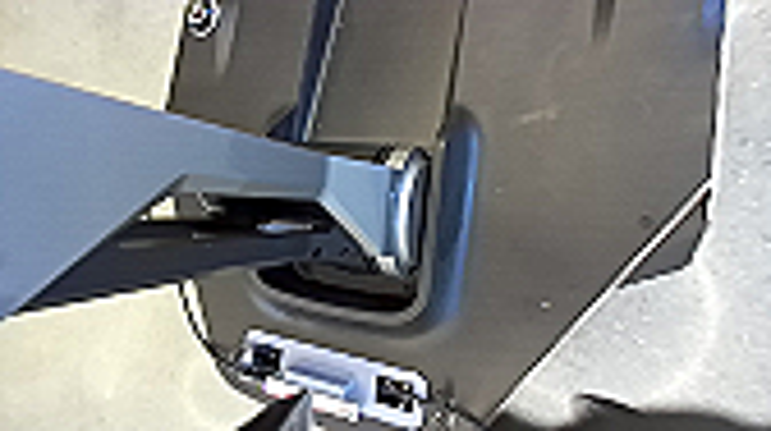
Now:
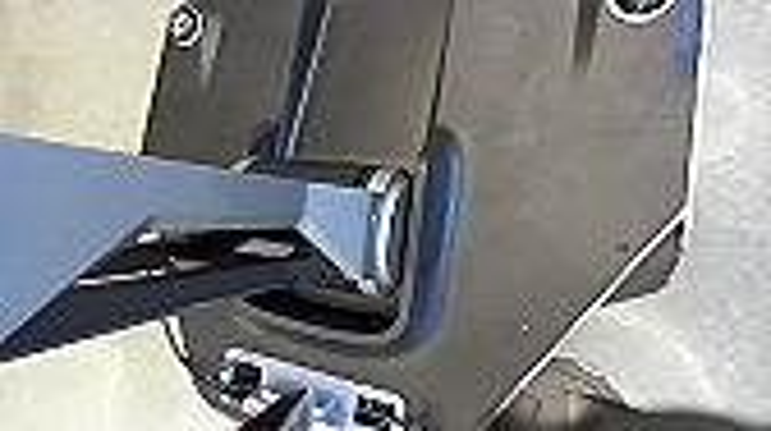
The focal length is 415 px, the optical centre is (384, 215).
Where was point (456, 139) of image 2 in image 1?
[474, 117]
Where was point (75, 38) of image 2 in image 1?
[94, 36]
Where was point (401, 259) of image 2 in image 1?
[419, 239]
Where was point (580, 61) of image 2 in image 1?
[599, 36]
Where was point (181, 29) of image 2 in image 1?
[196, 19]
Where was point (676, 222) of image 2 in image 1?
[704, 190]
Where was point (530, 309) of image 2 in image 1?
[550, 286]
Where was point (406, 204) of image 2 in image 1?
[424, 184]
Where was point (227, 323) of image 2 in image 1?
[246, 305]
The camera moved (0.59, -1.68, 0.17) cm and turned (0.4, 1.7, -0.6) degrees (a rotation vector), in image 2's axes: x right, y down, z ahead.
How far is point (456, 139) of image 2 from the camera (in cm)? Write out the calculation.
Same point in image 1: (474, 117)
Lens distortion: small
Without the rotation = (474, 117) rotated by (-0.4, -1.7, 0.6) degrees = (462, 122)
Shift in y = 122 - 139 = -17 px
Pixels from centre = 122 - 215 = -93 px
Depth = (focal length * move down - pixels from centre * move ahead) / shift = (415 * (-1.68) - (-93) * 0.17) / (-17) = (-697.2 - (-15.81)) / (-17) = -681.39 / (-17) = 40.1 cm
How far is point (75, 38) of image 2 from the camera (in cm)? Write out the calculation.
Same point in image 1: (94, 36)
Lens distortion: small
Without the rotation = (94, 36) rotated by (-0.4, -1.7, 0.6) degrees = (78, 32)
Shift in y = 32 - 38 = -6 px, too small to triangulate
Depth by eye ~ 103.8 cm
